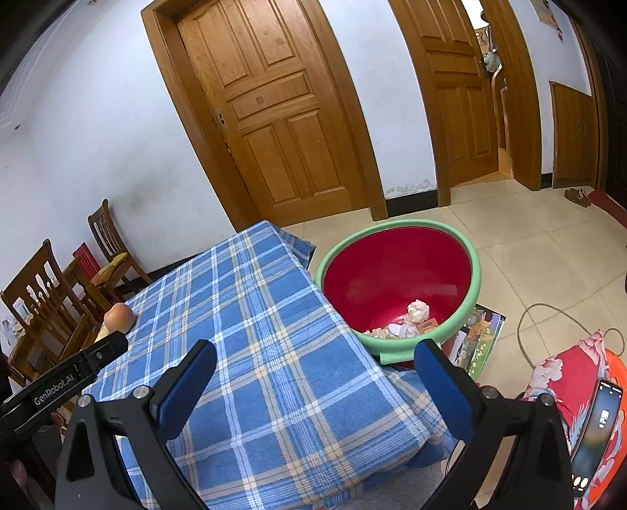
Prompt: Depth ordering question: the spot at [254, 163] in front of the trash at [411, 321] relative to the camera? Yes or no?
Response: No.

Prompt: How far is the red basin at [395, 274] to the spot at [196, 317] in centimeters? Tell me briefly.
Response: The distance is about 38.2 centimetres.

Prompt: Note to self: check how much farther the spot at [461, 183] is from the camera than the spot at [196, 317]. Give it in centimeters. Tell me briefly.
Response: 115.6 centimetres farther.

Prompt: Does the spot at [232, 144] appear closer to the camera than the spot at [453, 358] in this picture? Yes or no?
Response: No.

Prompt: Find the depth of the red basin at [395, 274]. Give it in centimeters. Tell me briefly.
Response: Close to 47.0 centimetres.

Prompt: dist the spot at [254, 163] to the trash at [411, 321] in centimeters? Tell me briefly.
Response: Somewhere around 144.8 centimetres.

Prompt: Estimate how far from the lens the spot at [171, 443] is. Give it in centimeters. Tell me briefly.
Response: Roughly 18.9 centimetres.

